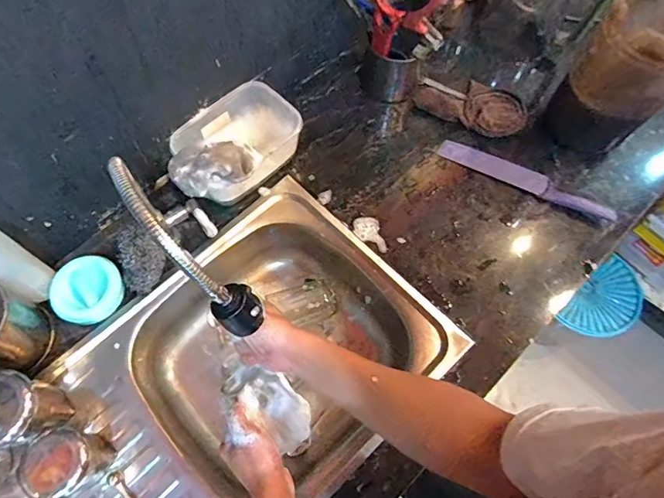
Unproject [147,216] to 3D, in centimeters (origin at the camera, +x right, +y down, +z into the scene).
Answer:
(-16.9, -2.9, 38.5)

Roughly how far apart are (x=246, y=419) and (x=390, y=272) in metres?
0.32

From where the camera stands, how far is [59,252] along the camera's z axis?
657 millimetres

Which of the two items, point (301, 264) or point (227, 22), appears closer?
point (227, 22)

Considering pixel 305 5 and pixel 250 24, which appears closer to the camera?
pixel 250 24

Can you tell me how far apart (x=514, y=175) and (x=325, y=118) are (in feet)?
1.14

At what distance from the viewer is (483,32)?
3.020 feet

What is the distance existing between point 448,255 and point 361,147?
250mm

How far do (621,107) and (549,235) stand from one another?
0.22m

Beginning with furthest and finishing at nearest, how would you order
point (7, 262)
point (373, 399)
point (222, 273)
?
1. point (222, 273)
2. point (7, 262)
3. point (373, 399)

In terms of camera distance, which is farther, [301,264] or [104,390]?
[301,264]

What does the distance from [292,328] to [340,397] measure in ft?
0.31

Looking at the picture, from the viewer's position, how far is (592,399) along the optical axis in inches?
58.49

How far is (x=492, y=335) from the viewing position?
0.67 m

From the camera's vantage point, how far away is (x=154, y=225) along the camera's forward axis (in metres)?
0.39

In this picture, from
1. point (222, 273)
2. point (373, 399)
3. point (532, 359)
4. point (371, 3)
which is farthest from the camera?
point (532, 359)

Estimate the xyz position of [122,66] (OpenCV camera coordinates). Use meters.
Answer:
(-0.268, -0.233, 0.536)

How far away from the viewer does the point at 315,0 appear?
0.73 meters

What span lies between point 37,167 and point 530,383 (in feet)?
5.01

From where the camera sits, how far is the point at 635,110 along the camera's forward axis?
702 mm

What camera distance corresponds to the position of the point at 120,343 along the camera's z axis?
24.64 inches

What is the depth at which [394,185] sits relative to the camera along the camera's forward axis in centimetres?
76.8

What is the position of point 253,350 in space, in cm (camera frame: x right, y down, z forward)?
(-9.8, 12.6, 53.2)
